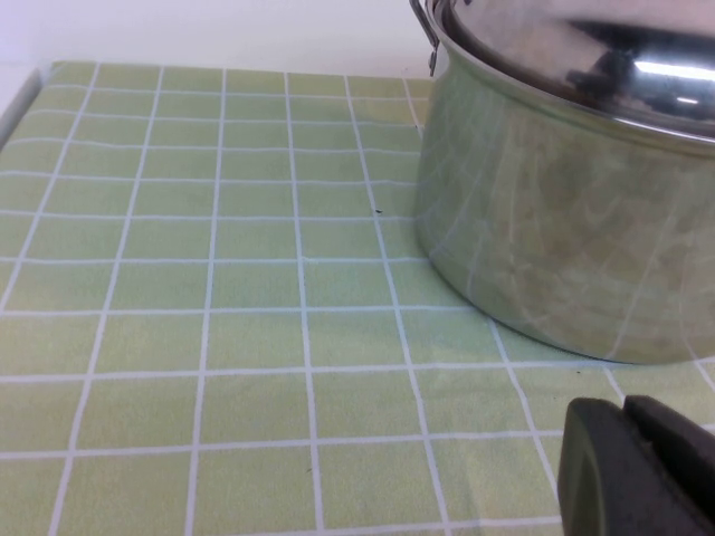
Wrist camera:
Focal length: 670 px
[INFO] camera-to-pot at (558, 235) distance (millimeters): 305
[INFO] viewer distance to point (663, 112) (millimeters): 259
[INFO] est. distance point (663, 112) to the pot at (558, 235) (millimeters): 69
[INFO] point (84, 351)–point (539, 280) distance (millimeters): 220
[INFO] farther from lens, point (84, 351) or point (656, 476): point (84, 351)
